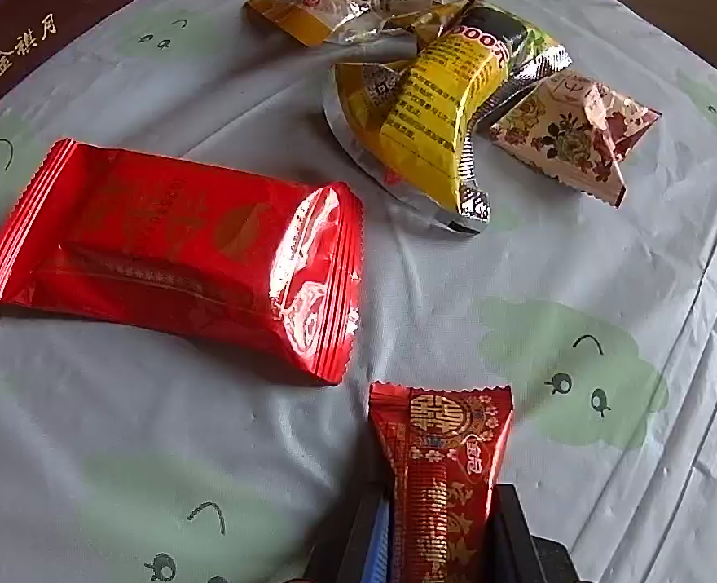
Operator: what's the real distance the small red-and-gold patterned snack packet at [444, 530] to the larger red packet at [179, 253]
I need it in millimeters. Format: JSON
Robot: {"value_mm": 95}
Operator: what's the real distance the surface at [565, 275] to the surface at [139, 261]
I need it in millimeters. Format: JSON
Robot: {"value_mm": 129}
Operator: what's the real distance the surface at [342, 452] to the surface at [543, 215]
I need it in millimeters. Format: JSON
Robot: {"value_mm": 107}
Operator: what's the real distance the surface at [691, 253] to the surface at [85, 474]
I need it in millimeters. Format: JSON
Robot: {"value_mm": 220}
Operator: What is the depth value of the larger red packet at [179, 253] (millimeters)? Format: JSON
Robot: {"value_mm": 126}
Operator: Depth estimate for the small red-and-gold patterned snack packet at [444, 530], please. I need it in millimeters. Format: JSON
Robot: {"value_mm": 100}
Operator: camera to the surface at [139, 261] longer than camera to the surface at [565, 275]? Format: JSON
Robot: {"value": false}
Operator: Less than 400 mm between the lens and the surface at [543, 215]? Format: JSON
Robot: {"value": true}
